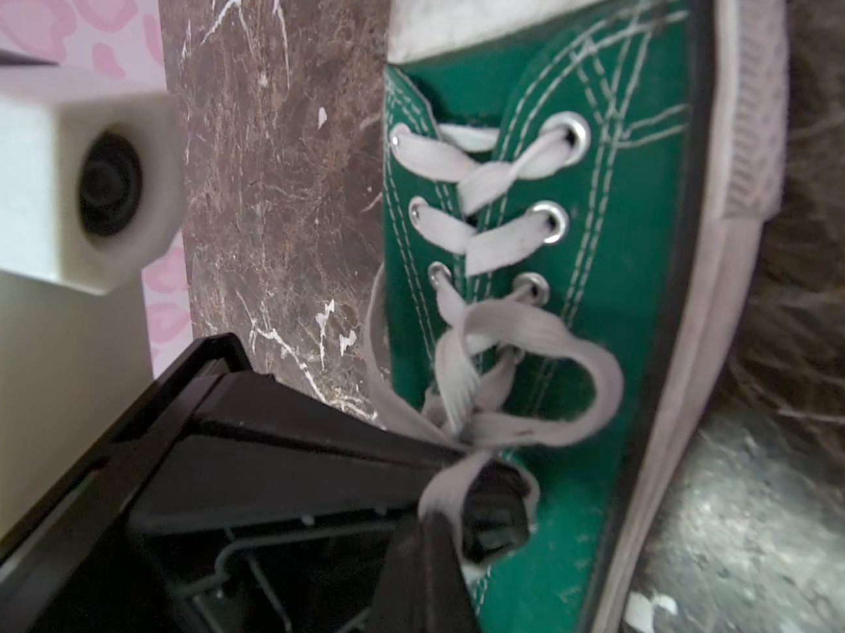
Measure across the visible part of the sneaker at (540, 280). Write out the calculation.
Real span ≈ 8.7 cm
Edges: (383, 269), (744, 296)
Span in pixels = √((744 − 383)² + (296 − 269)²) = 362 px
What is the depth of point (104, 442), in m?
0.10
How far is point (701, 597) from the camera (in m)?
0.11
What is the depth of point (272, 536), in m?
0.09
